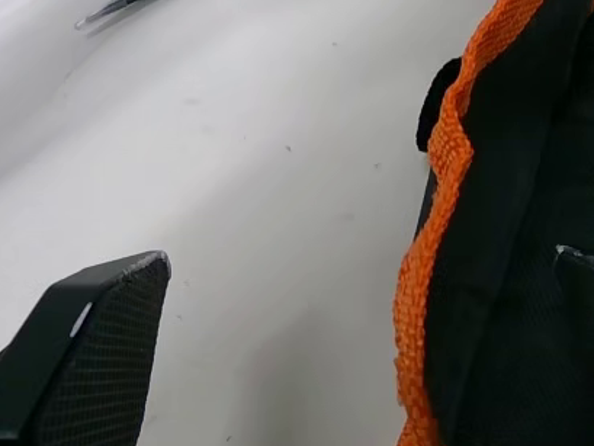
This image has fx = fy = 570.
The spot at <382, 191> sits 0.15 m from the camera.
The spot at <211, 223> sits 0.17 m from the camera.
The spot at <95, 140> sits 0.21 m from the camera.
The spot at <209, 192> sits 0.17 m from the camera.
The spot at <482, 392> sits 0.11 m from the camera.
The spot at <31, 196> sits 0.20 m from the camera.
